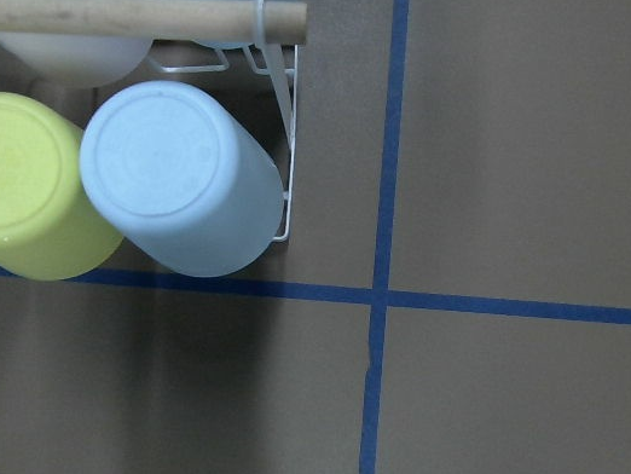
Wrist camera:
[request] teleop here, will the pale blue cup at column 177, row 177 fit between the pads at 3 cm open?
[reply] Nope.
[request] Along the viewing direction, how far away is the yellow cup at column 6, row 181?
[reply] Approximately 20 cm.
[request] Looking at this photo, what's the depth of the dowel?
[reply] Approximately 18 cm.
